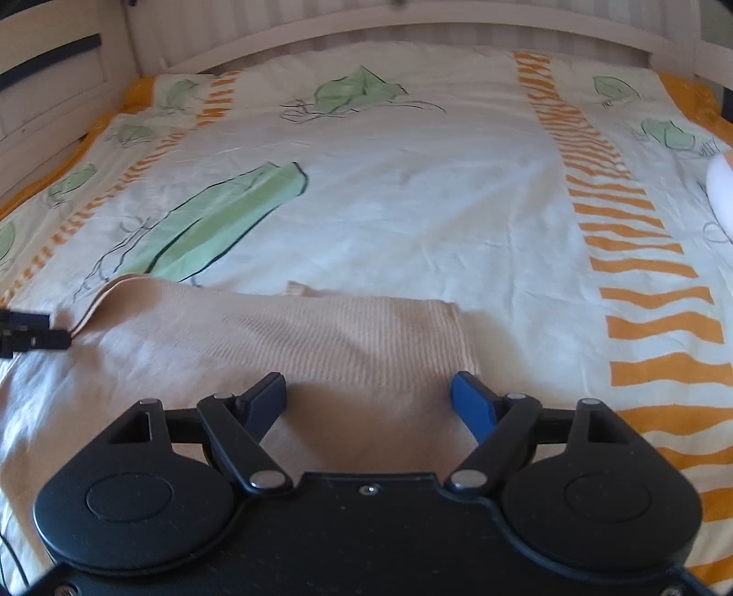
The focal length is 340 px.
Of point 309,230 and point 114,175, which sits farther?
point 114,175

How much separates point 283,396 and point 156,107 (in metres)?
1.233

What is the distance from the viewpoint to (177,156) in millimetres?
604

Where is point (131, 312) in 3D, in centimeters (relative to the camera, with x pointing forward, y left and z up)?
(19.4, 16.5, -0.9)

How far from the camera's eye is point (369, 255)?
23.8 centimetres

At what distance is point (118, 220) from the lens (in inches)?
17.34

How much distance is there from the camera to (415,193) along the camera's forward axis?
0.976 ft

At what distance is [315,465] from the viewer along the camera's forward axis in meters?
0.118

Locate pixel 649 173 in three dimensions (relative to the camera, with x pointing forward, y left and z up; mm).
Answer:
(300, -351, 158)

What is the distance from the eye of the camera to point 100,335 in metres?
0.186

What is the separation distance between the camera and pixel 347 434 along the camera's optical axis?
12.5 centimetres

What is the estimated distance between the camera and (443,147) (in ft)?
1.252

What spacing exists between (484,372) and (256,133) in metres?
0.641

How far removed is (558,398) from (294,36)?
111.8 cm

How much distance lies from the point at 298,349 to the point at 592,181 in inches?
13.61

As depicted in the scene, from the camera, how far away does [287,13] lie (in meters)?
0.775

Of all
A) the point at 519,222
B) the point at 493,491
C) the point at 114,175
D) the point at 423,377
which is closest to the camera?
the point at 493,491

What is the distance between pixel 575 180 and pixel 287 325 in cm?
32.3

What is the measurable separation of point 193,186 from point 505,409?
1.727 ft

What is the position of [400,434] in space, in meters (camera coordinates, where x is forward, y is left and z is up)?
(0.124, -0.012, -0.051)

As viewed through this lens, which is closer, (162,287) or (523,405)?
(523,405)

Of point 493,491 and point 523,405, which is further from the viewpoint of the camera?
point 523,405

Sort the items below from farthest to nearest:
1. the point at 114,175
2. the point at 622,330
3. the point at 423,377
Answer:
1. the point at 114,175
2. the point at 622,330
3. the point at 423,377
